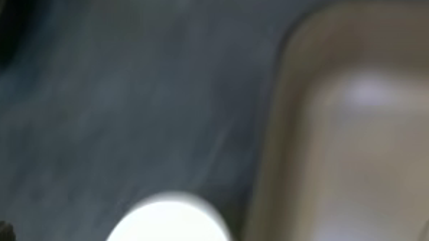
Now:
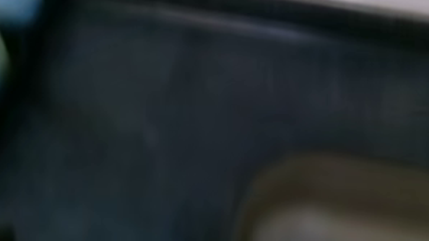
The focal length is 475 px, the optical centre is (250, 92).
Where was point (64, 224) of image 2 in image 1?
[102, 95]
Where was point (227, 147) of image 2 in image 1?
[262, 4]
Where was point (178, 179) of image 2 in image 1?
[212, 41]
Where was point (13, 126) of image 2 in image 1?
[43, 6]
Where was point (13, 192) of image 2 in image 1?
[50, 69]
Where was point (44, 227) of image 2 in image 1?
[83, 99]
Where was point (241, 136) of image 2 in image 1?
out of view
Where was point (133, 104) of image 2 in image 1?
out of view
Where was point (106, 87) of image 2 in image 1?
out of view
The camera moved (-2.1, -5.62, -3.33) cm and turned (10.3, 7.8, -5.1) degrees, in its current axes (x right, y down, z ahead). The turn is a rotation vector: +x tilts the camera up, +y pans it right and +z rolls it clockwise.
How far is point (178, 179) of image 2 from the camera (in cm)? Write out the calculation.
Match in image 1: (212, 41)
Lens distortion: small
With the camera's turn undone = (212, 41) rotated by (-10.3, -7.8, 5.1) degrees = (147, 120)
Disparity in y = 120 − 179 = -59 px
Pixels from centre = 120 − 92 = 28 px
Depth = (focal length × move down − pixels from centre × move ahead) ÷ disparity = (475 × (-5.62) − 28 × (-3.33)) ÷ (-59) = (-2669.5 − (-93.24)) ÷ (-59) = -2576.26 ÷ (-59) = 43.7 cm
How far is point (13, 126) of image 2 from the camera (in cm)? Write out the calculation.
Match in image 1: (43, 6)
Lens distortion: small
With the camera's turn undone = (43, 6) rotated by (-10.3, -7.8, 5.1) degrees = (-29, 67)
Disparity in y = 67 − 126 = -59 px
Pixels from centre = 67 − 92 = -25 px
Depth = (focal length × move down − pixels from centre × move ahead) ÷ disparity = (475 × (-5.62) − (-25) × (-3.33)) ÷ (-59) = (-2669.5 − 83.25) ÷ (-59) = -2752.75 ÷ (-59) = 46.7 cm
